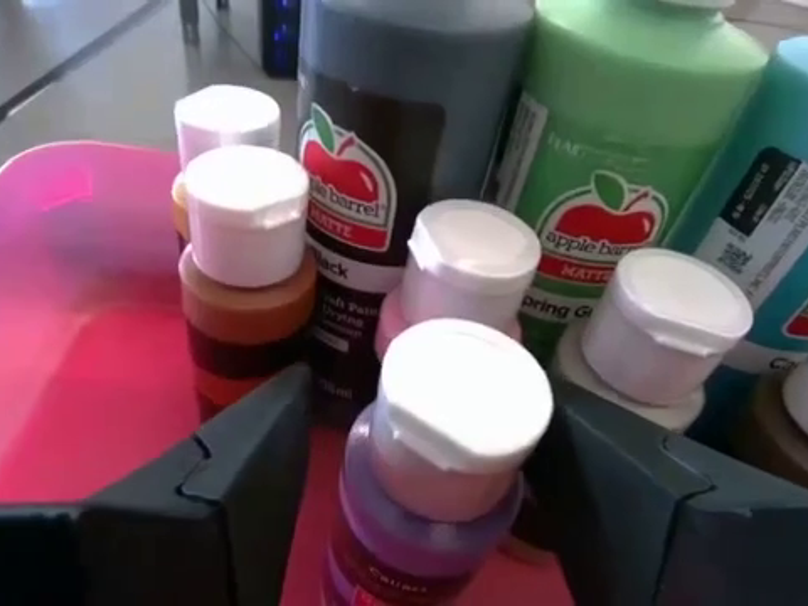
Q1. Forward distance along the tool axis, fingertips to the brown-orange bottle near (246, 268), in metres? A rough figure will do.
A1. 0.02m.

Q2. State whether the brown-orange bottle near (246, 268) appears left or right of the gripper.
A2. Left, I think.

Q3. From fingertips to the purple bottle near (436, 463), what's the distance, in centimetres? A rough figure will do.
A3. Looks like 3cm.

